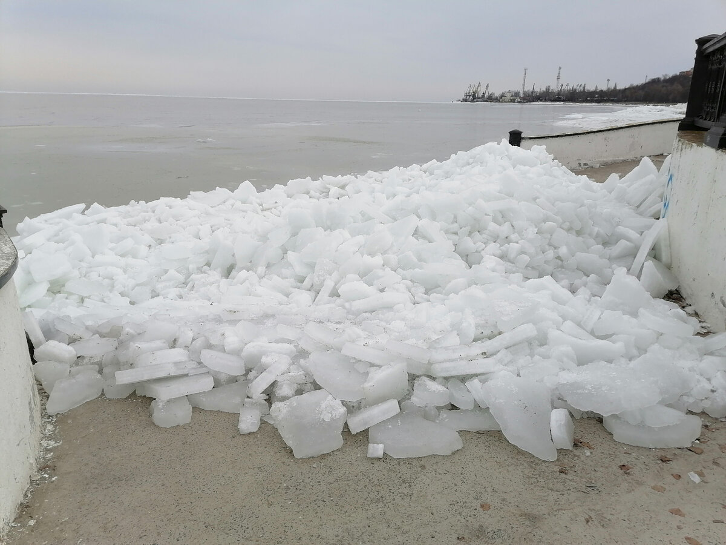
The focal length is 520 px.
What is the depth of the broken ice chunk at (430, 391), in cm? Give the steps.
Endpoints: (410, 398), (449, 397)
Real span ≈ 21.3 cm
Apparent span = √((449 - 410)² + (398 - 397)²) = 39 px
Distance from the camera = focal length × real span / apparent span = 520 × 21.3 / 39 = 284.0 cm
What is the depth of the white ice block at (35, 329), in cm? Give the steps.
Endpoints: (24, 309), (39, 347)
Real span ≈ 26.3 cm
Apparent span = √((39 - 24)² + (347 - 309)²) = 41 px
Distance from the camera = focal length × real span / apparent span = 520 × 26.3 / 41 = 333.6 cm
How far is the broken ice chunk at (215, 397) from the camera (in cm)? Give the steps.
Endpoints: (189, 402), (247, 386)
Real span ≈ 34.5 cm
Apparent span = √((247 - 189)² + (402 - 386)²) = 60 px
Distance from the camera = focal length × real span / apparent span = 520 × 34.5 / 60 = 299.0 cm
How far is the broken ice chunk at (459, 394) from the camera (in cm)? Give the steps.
Endpoints: (460, 381), (460, 409)
Real span ≈ 15.6 cm
Apparent span = 409 - 381 = 28 px
Distance from the camera = focal length × real span / apparent span = 520 × 15.6 / 28 = 289.7 cm
